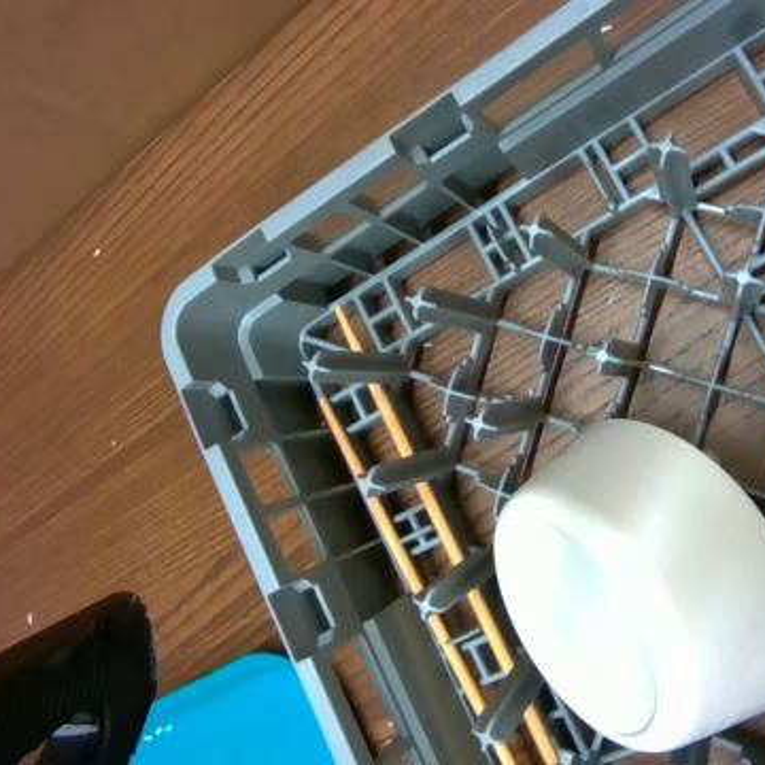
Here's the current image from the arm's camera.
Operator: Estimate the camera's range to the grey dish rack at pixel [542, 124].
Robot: About 285mm
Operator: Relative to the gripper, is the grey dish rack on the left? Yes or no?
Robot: No
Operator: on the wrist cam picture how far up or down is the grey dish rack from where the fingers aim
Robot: Up 49mm
